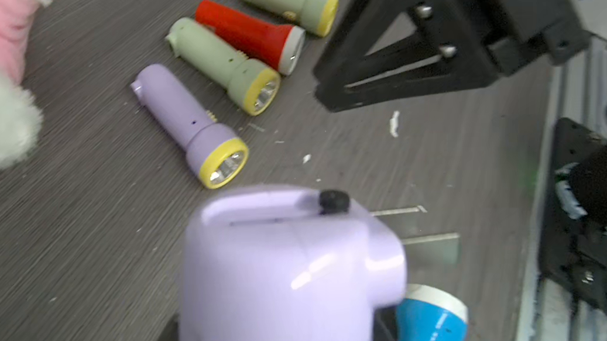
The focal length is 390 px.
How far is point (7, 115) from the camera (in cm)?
26.3
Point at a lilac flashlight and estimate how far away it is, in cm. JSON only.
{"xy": [211, 144], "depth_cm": 31.2}
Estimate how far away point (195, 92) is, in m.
0.396
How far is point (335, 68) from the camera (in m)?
0.189
